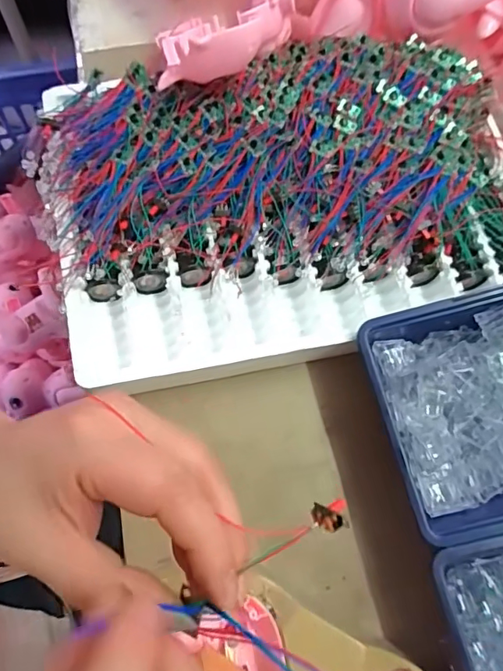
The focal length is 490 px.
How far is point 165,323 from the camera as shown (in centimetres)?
37.1

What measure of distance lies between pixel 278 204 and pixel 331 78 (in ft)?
0.359

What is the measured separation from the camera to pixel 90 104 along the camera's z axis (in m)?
0.373

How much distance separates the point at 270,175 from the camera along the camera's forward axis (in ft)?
1.196

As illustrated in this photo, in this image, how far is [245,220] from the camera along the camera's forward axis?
1.175 ft

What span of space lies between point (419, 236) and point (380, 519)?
0.203 meters

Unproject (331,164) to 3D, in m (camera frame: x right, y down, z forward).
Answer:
(0.058, -0.121, 0.368)

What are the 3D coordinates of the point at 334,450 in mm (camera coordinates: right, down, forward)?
(61, 87, 360)

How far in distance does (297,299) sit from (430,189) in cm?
12.1

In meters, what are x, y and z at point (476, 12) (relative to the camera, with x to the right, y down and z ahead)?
(0.171, -0.243, 0.397)

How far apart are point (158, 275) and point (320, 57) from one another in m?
0.206

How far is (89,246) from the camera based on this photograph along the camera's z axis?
34.1 centimetres

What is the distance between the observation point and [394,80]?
1.270 ft

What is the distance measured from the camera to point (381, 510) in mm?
345

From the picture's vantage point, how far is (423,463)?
1.053 feet

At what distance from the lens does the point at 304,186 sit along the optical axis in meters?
0.364
